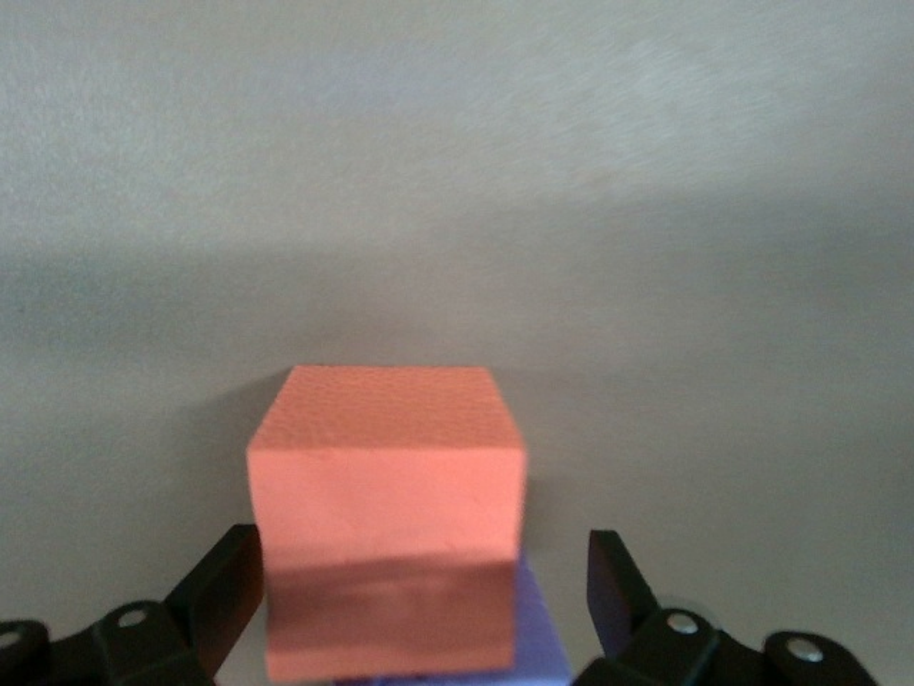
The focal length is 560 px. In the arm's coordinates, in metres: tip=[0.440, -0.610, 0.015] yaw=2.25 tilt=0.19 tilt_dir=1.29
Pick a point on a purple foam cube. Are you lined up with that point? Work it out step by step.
Purple foam cube: at (539, 635)
Going straight down, the gripper lands at: (426, 558)
Offset right in the image ≈ 0.029 m
Offset up in the image ≈ -0.012 m
Image right, in the arm's axes = (cos(yaw), sin(yaw)) = (cos(2.25), sin(2.25)) = (-0.628, 0.778)
Image up, in the arm's axes = (-sin(yaw), cos(yaw)) = (-0.778, -0.628)
Move = offset right × image right + offset up × image up = 0.029 × (-0.628, 0.778) + (-0.012) × (-0.778, -0.628) = (-0.009, 0.030) m
Target = tip + move = (0.440, -0.610) + (-0.009, 0.030) = (0.431, -0.580) m
Distance to move = √((-0.009)² + 0.030²) = 0.031 m
Lined up (within 0.02 m)? 0.031 ≥ 0.02, so no
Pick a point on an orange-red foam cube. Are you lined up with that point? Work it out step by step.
Orange-red foam cube: at (383, 513)
Going straight down, the gripper lands at: (426, 558)
Offset right in the image ≈ -0.010 m
Offset up in the image ≈ 0.037 m
Image right, in the arm's axes = (cos(yaw), sin(yaw)) = (cos(2.25), sin(2.25)) = (-0.628, 0.778)
Image up, in the arm's axes = (-sin(yaw), cos(yaw)) = (-0.778, -0.628)
Move = offset right × image right + offset up × image up = -0.010 × (-0.628, 0.778) + 0.037 × (-0.778, -0.628) = (-0.023, -0.031) m
Target = tip + move = (0.440, -0.610) + (-0.023, -0.031) = (0.417, -0.641) m
Distance to move = √((-0.023)² + (-0.031)²) = 0.039 m
Lined up (within 0.02 m)? 0.039 ≥ 0.02, so no
